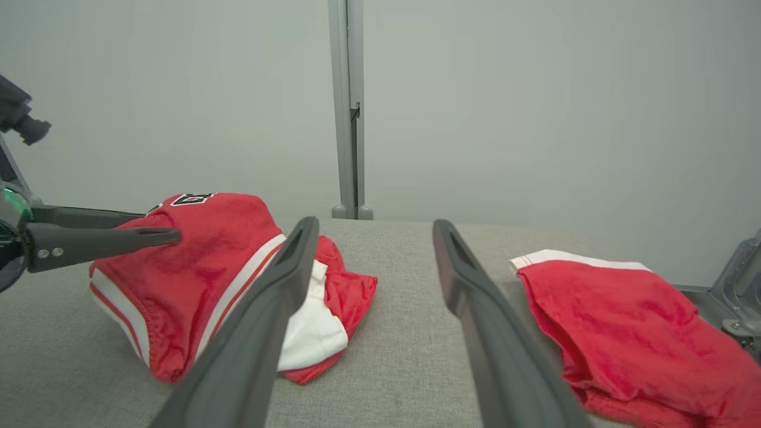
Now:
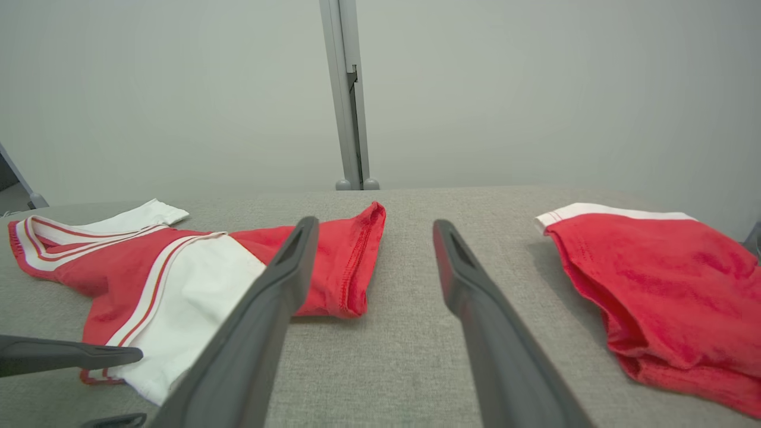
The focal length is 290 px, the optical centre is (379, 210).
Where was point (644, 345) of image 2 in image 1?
[590, 378]
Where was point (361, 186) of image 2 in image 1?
[356, 213]
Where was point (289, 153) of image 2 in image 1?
[290, 176]
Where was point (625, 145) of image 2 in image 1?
[602, 191]
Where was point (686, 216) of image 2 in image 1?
[641, 266]
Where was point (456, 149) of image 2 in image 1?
[447, 184]
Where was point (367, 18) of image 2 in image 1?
[373, 62]
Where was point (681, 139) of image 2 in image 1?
[652, 188]
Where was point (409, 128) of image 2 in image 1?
[405, 161]
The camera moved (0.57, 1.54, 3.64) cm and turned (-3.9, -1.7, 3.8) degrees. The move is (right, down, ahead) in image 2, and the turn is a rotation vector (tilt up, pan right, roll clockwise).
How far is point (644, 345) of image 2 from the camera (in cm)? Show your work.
Match in image 1: (590, 378)
Lens distortion: too large to triangulate
Depth ≈ 16.3 cm
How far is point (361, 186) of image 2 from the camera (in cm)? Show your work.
Match in image 1: (356, 213)
Lens distortion: small
With the camera's turn undone = (356, 213) rotated by (3.9, 1.7, -3.8) degrees = (364, 195)
Shift in y = 195 − 186 = 9 px, too small to triangulate
Depth ≈ 72.3 cm
